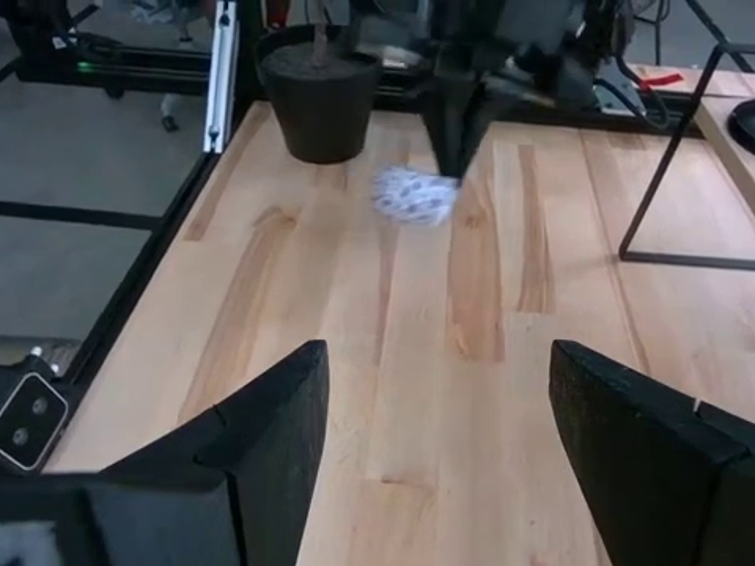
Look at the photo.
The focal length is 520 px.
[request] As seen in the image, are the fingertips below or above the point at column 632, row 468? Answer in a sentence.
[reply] In the image, the fingertips are above the point at column 632, row 468.
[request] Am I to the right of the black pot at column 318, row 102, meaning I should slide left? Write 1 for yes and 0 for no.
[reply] 1
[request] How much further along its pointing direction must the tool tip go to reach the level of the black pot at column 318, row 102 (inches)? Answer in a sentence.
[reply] For the fingertips to be even with the black pot at column 318, row 102, the arm must advance 15.0 inches.
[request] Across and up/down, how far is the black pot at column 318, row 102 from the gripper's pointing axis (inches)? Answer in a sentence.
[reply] To center the black pot at column 318, row 102 on the tool axis, the gripper moves 3.3 inches left and 1.8 inches up.
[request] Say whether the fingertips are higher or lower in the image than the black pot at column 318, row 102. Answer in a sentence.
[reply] The fingertips are lower in the image.
